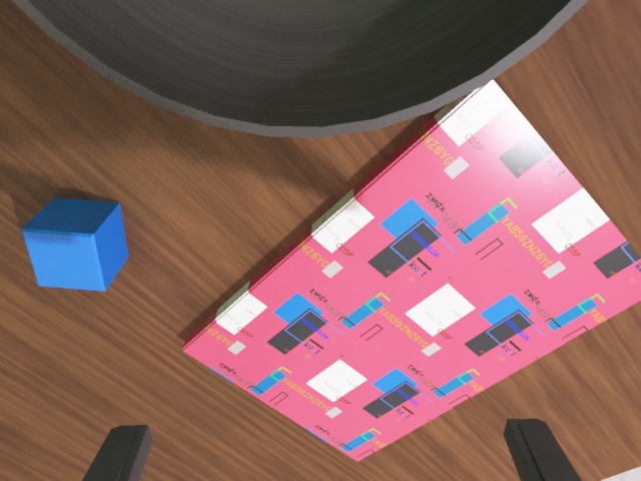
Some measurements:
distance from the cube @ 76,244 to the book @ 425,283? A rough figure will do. 0.14 m
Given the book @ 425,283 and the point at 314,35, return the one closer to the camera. The point at 314,35
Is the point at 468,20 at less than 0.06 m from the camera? No
